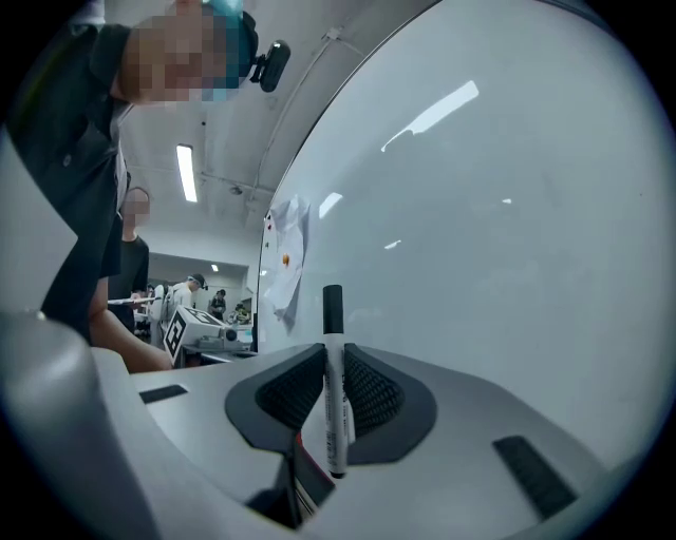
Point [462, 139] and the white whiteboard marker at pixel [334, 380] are 0.214 m apart.
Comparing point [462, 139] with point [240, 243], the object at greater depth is point [240, 243].
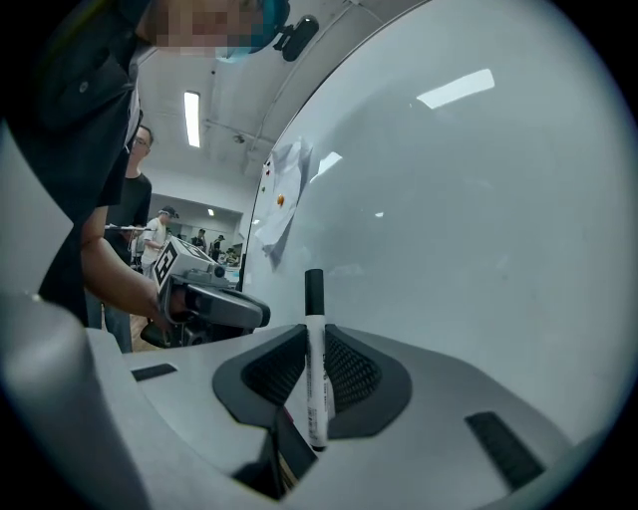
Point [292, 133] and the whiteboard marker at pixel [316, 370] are 0.578 m apart.
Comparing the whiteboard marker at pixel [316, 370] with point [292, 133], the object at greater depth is point [292, 133].
